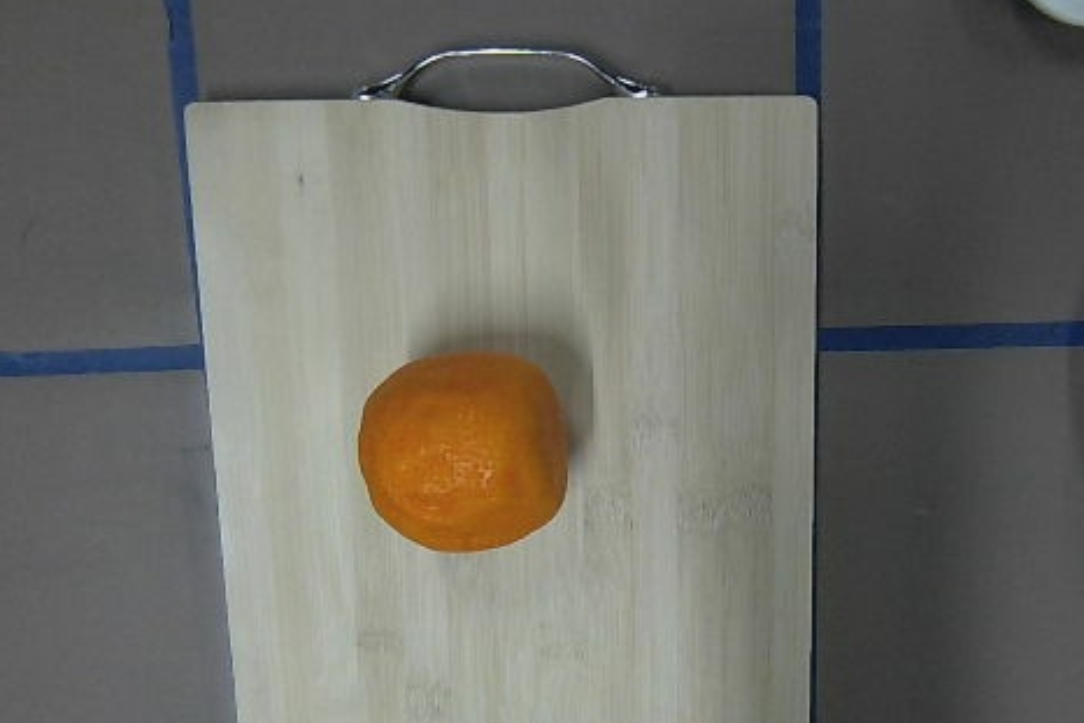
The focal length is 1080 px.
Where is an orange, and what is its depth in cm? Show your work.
Pixel: (466, 452)
Edges: (359, 452), (568, 452)
Span in the image = 568 - 359 = 209 px
Physical span: about 7.3 cm
Depth = focal length * physical span / span in the image = 1080 * 7.3 / 209 = 37.7 cm
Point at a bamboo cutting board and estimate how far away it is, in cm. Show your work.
Pixel: (664, 633)
Edges: (218, 498), (811, 492)
Span in the image = sqrt((811 - 218)^2 + (498 - 492)^2) = 593 px
Physical span: about 23.9 cm
Depth = focal length * physical span / span in the image = 1080 * 23.9 / 593 = 43.5 cm
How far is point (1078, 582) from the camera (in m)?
0.453
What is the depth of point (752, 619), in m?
0.446
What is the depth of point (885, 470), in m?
0.443
